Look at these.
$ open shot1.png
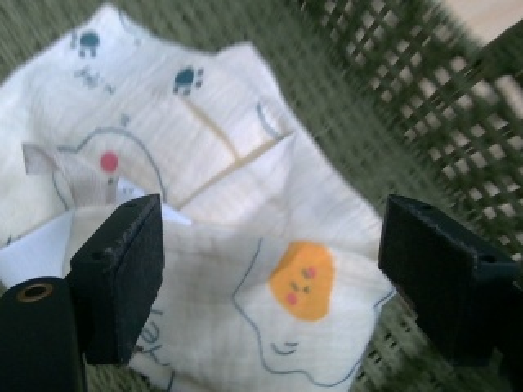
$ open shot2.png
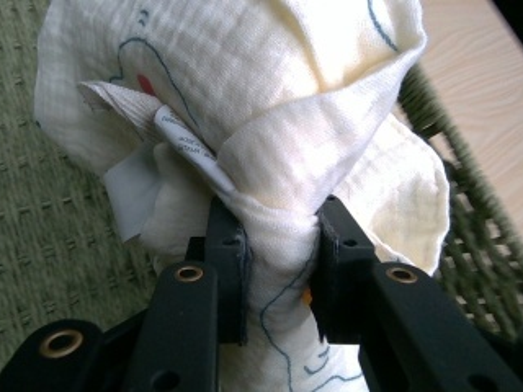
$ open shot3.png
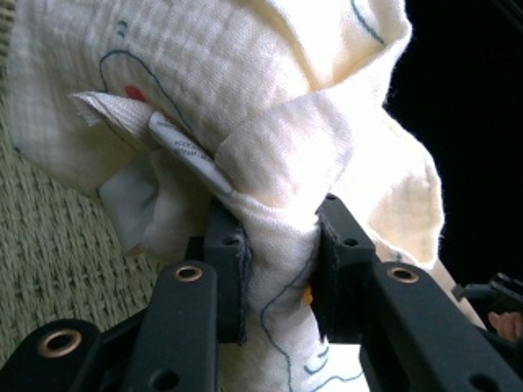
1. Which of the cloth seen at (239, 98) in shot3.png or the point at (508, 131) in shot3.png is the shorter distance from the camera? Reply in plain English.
The cloth seen at (239, 98) in shot3.png is in front.
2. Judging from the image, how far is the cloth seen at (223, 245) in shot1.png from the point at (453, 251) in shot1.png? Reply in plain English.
They're about 10.8 cm apart.
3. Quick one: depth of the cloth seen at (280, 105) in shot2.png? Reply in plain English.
Close to 8.5 cm.
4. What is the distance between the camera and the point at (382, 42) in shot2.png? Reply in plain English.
About 9.2 cm from the camera.
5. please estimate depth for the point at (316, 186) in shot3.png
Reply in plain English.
Somewhere near 8.8 cm.
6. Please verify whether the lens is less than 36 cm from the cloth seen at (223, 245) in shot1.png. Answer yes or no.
Yes.
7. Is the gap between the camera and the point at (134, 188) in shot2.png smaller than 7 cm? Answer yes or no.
No.
